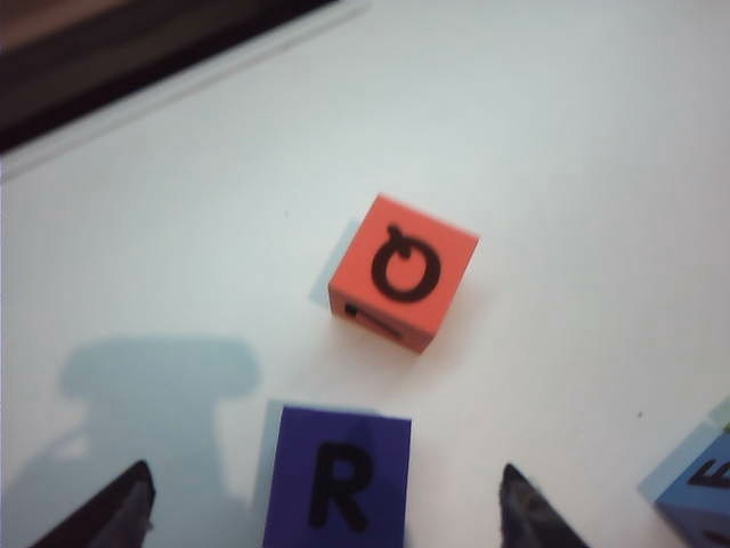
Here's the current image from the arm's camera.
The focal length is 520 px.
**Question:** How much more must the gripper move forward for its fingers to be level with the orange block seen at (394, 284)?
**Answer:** 12.7cm

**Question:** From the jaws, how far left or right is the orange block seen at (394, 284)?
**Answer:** right by 1.6cm

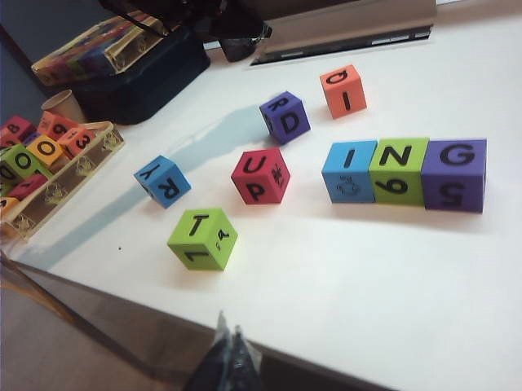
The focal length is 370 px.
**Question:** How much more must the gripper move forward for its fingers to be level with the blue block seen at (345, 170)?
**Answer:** 28.3cm

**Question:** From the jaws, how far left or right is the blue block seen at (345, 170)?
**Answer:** right by 8.7cm

